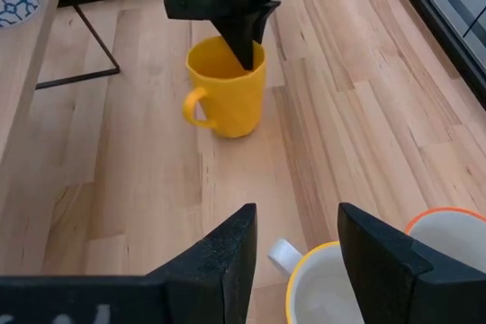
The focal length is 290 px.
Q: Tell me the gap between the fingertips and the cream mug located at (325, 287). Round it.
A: 9 in
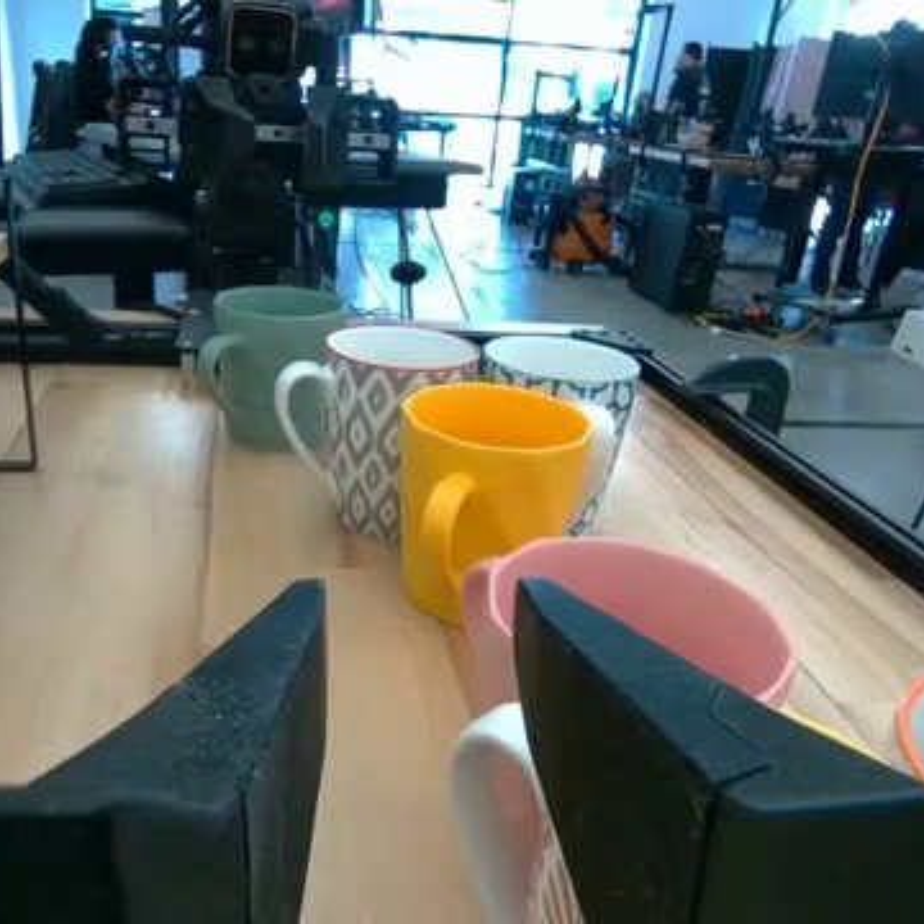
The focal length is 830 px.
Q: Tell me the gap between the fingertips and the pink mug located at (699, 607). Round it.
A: 8 in
